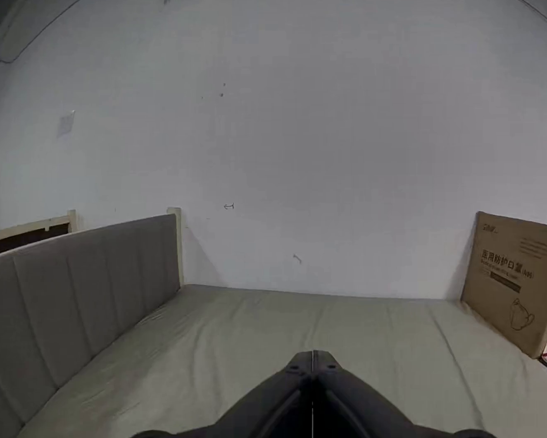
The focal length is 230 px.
Question: Estimate the true distance between the surface at (286, 65) and the green bed sheet at (259, 325).
Answer: 113.5 centimeters

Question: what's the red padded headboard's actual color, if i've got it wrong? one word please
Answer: gray

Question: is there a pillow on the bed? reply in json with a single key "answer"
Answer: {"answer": "no"}

Question: How far is the surface at (499, 351) located from the surface at (210, 223)?
Answer: 134.7 centimeters

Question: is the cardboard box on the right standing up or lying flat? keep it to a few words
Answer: standing upright

